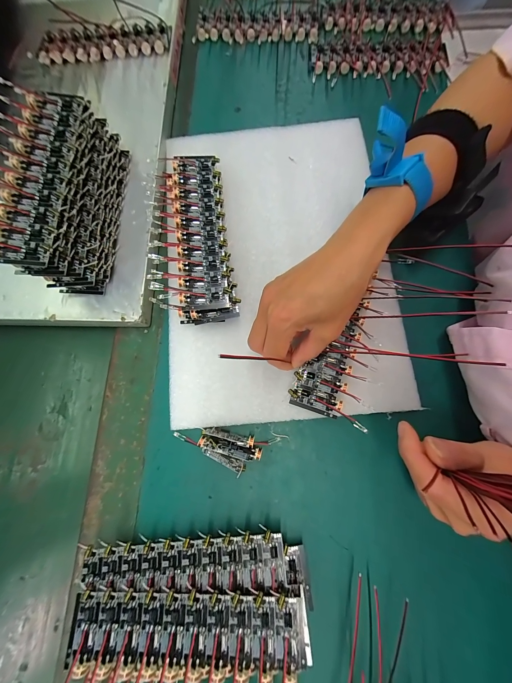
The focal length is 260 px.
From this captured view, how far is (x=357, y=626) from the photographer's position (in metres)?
0.197

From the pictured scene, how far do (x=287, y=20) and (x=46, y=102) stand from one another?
0.321 meters

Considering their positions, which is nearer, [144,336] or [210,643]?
[210,643]

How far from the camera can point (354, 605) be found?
0.662 ft

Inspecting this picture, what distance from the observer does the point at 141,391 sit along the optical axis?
0.248m

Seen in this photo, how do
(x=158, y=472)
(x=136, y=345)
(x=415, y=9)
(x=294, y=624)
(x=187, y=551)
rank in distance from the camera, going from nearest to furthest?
1. (x=294, y=624)
2. (x=187, y=551)
3. (x=158, y=472)
4. (x=136, y=345)
5. (x=415, y=9)

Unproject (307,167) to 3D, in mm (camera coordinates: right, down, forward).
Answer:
(56, -189, 281)

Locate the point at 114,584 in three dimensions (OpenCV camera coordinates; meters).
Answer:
(-0.107, 0.185, 0.197)

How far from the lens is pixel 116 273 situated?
0.253m

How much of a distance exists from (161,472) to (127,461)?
3.3cm

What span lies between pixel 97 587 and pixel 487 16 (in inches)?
51.44

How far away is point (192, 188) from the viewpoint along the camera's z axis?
257mm

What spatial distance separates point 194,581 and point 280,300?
0.217 metres

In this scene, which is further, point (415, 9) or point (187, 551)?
point (415, 9)

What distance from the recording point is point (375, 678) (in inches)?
7.21

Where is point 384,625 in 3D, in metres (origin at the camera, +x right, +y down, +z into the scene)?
(0.097, 0.214, 0.195)

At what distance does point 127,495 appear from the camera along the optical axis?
0.228 meters

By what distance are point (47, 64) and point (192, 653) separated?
60.8cm

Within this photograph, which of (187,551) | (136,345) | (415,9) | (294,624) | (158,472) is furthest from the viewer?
(415,9)

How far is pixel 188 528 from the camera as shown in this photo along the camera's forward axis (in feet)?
0.693

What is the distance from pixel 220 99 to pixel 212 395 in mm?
352

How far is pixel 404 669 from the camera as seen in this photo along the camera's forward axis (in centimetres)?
18.8

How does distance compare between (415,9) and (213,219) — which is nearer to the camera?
(213,219)
